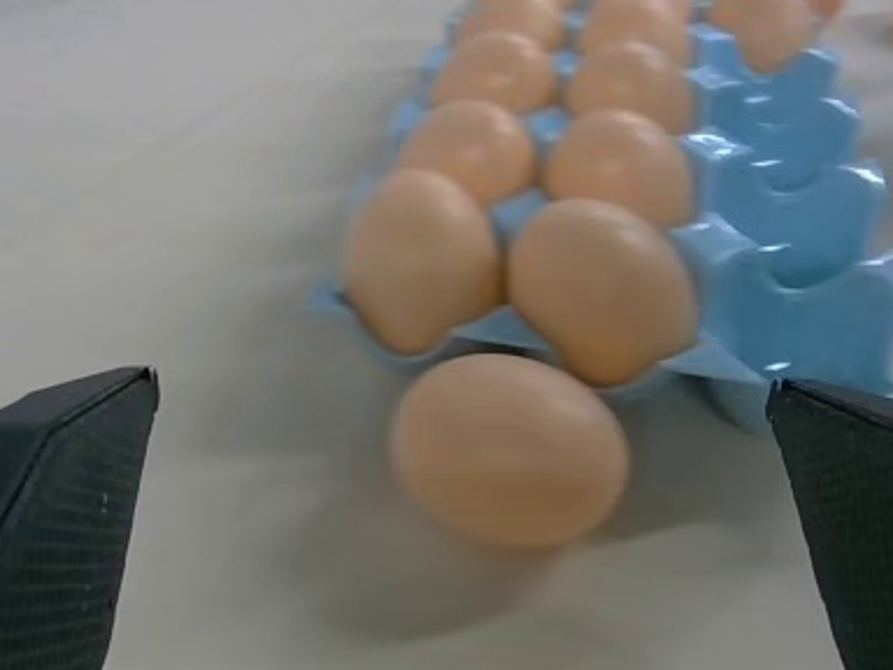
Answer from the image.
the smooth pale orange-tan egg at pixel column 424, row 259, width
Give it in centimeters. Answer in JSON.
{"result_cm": 4.1}

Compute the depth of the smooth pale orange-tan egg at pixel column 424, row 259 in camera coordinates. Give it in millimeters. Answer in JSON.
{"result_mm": 223}

